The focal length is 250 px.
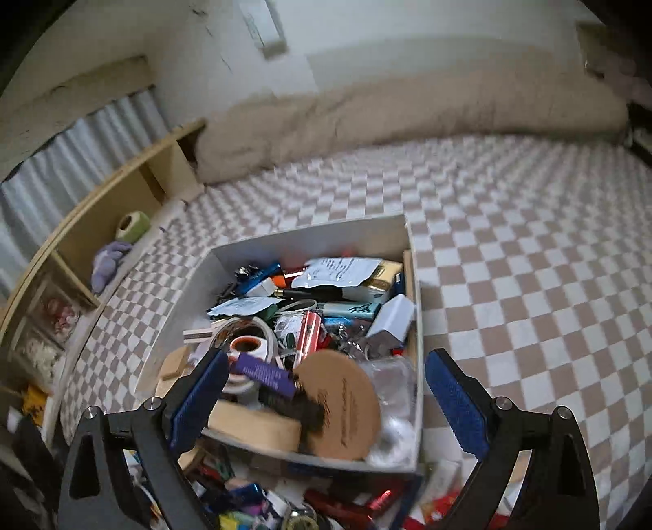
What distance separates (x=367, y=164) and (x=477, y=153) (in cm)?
32.7

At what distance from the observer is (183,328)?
1.012ft

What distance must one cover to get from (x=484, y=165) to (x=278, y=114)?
0.74 meters

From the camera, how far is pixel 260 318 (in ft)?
0.90

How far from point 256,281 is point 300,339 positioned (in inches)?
5.61

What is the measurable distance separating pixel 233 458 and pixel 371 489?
0.566 ft

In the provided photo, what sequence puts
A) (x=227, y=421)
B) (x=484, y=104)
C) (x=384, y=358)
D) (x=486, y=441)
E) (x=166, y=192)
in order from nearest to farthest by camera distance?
(x=486, y=441)
(x=227, y=421)
(x=384, y=358)
(x=484, y=104)
(x=166, y=192)

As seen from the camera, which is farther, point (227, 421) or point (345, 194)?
point (345, 194)

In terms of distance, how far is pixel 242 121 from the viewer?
813 millimetres

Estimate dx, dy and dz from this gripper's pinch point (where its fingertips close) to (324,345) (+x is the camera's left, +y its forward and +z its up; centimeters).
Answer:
(0.5, 11.2, -2.8)

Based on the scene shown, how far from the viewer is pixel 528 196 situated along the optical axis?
1.260 feet

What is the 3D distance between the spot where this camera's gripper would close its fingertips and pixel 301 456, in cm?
8.2

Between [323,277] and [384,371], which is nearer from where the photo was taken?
[384,371]

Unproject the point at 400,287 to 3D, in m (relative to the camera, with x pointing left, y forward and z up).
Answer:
(-0.081, 0.277, -0.008)

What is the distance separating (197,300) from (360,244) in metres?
0.25

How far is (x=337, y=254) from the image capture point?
0.34 metres

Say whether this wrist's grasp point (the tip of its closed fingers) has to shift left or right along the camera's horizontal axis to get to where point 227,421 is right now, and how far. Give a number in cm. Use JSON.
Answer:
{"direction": "left", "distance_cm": 8.4}

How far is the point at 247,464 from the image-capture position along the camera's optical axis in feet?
0.77

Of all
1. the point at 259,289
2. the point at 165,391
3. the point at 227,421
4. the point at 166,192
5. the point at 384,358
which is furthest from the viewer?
the point at 166,192

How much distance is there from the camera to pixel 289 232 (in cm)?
33.5

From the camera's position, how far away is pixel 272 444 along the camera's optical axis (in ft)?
0.50

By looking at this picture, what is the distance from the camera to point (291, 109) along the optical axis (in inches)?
31.38

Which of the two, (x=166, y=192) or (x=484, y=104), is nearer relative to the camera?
(x=484, y=104)

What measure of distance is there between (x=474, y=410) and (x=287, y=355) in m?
0.21

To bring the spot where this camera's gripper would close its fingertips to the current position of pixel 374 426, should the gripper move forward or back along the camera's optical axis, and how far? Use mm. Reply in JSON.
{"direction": "forward", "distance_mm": 19}

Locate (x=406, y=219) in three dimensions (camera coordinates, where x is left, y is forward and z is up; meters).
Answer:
(-0.091, 0.280, 0.071)

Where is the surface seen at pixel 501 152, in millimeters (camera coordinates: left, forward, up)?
(-492, 524, 364)
